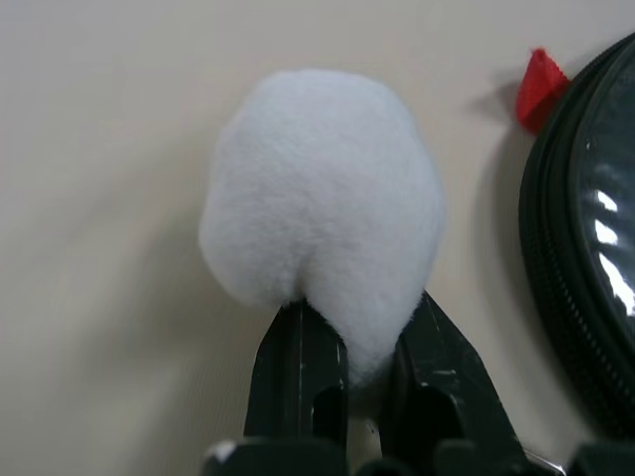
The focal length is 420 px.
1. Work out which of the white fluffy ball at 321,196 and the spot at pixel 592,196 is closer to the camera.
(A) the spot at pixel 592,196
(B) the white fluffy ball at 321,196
B
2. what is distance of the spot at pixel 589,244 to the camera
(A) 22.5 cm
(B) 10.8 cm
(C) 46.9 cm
B
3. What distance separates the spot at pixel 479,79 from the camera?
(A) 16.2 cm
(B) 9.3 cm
A
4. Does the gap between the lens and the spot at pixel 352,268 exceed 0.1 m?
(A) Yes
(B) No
B
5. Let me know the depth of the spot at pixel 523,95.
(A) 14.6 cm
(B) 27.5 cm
A
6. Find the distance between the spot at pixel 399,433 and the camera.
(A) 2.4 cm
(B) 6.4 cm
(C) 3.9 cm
B
